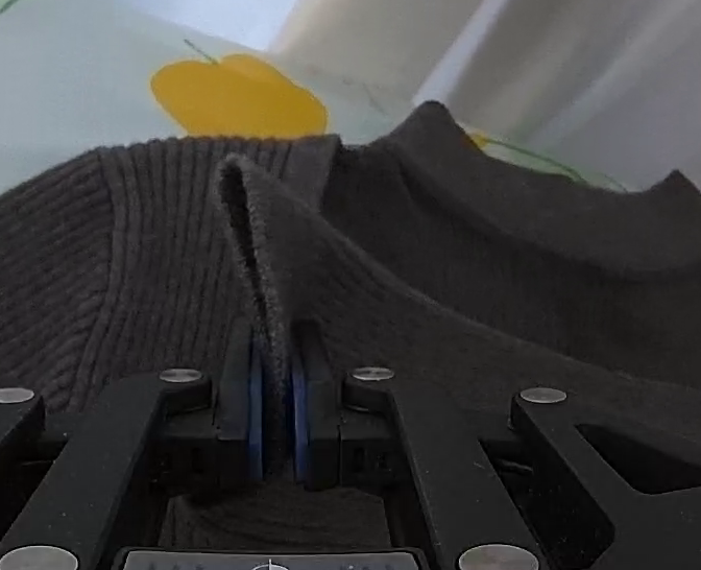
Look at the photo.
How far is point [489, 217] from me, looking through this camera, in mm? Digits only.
258

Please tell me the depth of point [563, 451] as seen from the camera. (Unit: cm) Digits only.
9

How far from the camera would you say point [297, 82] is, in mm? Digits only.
286

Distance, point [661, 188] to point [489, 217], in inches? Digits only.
4

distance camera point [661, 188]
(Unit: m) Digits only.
0.32

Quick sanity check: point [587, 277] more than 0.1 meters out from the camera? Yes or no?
Yes.

